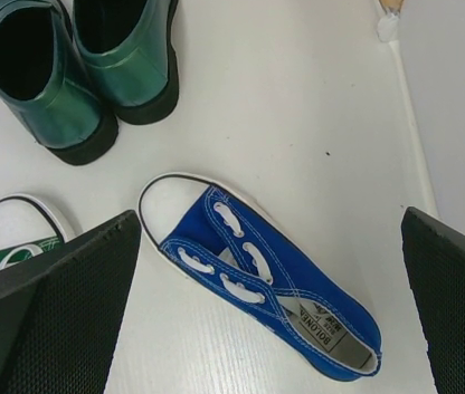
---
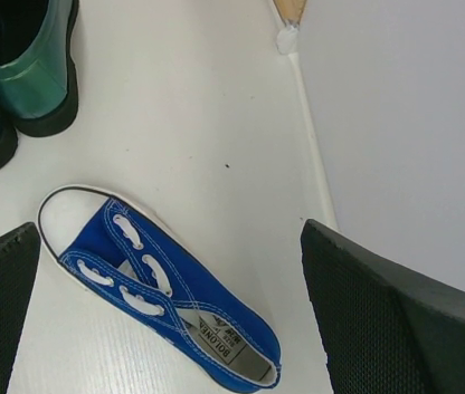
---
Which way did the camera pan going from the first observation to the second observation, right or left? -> Right.
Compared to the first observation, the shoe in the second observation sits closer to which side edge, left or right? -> Left.
